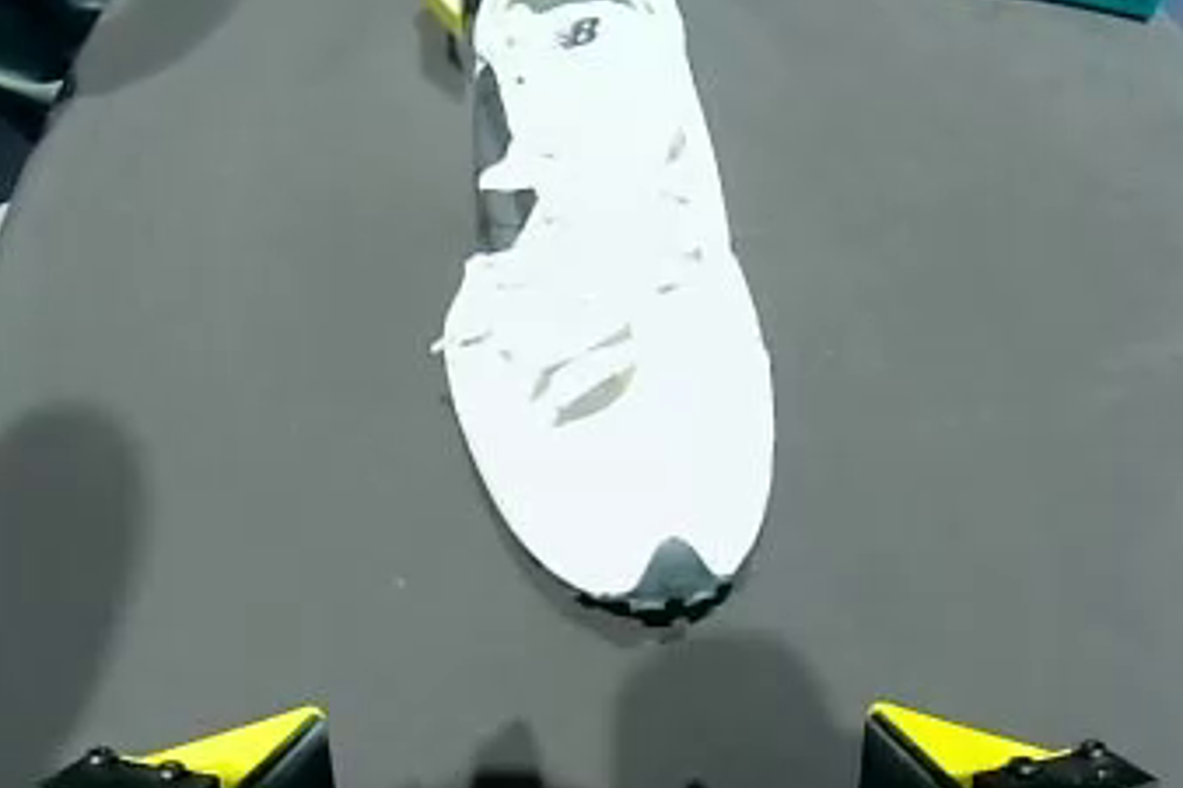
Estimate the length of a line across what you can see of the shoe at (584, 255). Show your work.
Physical size ~ 9.2 cm
Edge pixels: (460, 288), (727, 219)
Size in pixels = sqrt((727 - 460)**2 + (288 - 219)**2) = 276 px
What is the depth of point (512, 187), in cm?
23.3
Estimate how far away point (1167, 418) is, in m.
0.28
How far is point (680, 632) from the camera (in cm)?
24.1
